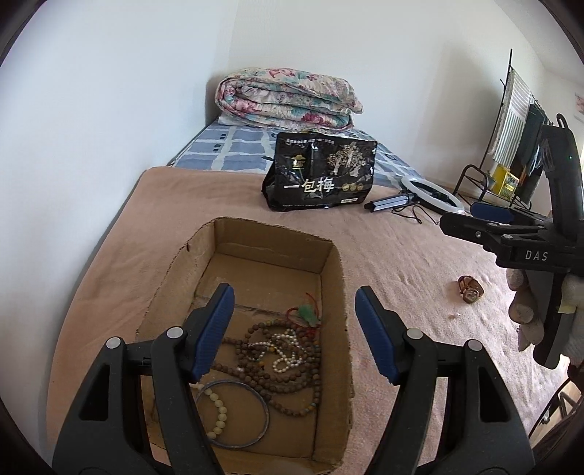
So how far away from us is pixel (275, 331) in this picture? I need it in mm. 231
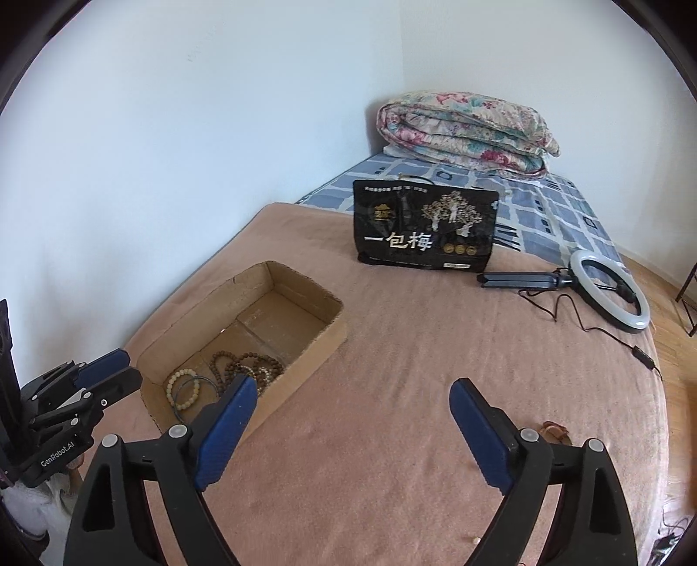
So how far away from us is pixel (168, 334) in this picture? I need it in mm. 305
